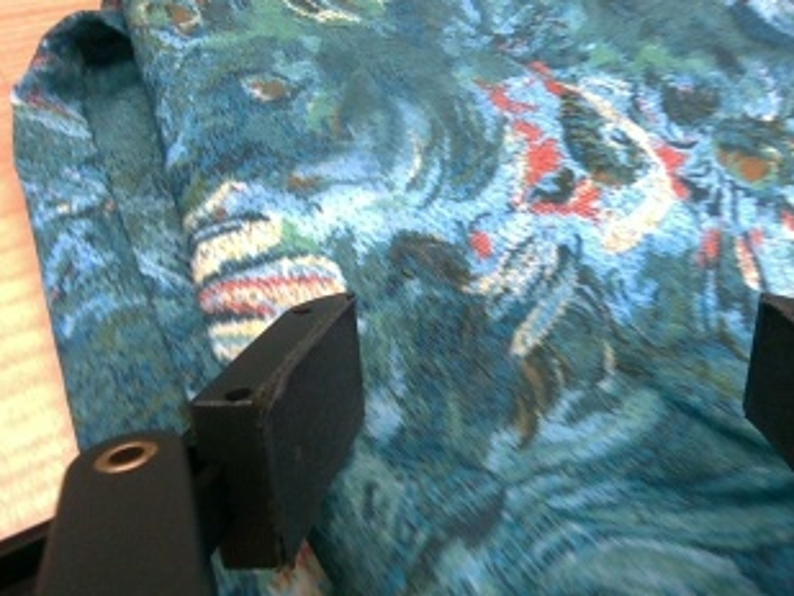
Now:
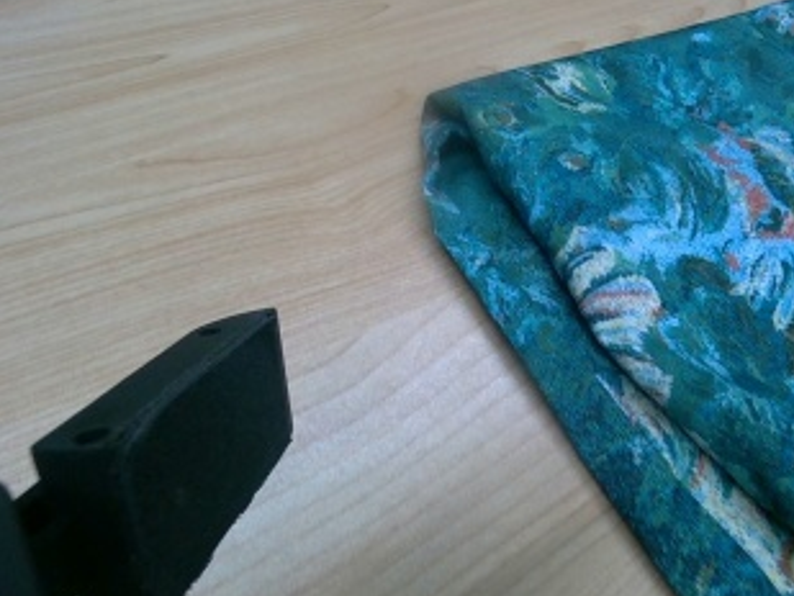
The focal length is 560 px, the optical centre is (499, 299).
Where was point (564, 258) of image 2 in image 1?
[191, 225]
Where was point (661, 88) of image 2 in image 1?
[466, 8]
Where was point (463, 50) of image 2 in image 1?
out of view
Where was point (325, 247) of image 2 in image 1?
out of view
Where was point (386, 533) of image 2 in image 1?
out of view
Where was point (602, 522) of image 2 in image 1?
hidden
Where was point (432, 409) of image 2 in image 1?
out of view
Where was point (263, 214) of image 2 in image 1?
out of view
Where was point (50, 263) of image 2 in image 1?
out of view
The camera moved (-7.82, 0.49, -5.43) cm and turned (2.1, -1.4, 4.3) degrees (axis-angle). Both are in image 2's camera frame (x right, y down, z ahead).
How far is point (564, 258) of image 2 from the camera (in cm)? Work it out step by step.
In image 1: (191, 225)
Lens distortion: small
Corrected for the turn = (191, 225) rotated by (-2.1, 1.4, -4.3) degrees = (206, 269)
Shift in x = 206 - 564 = -358 px
Pixels from centre = 206 - 499 = -293 px
Depth = (focal length · move right - pixels from centre · move ahead) / shift = (560 · (-7.82) - (-293) · (-5.43)) / (-358) = (-4379.2 - 1590.99) / (-358) = -5970.19 / (-358) = 16.7 cm
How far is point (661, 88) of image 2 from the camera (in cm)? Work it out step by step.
In image 1: (466, 8)
Lens distortion: small
Corrected for the turn = (466, 8) rotated by (-2.1, 1.4, -4.3) degrees = (460, 37)
Shift in x = 460 - 661 = -201 px
Pixels from centre = 460 - 499 = -39 px
Depth = (focal length · move right - pixels from centre · move ahead) / shift = (560 · (-7.82) - (-39) · (-5.43)) / (-201) = (-4379.2 - 211.77) / (-201) = -4590.97 / (-201) = 22.8 cm
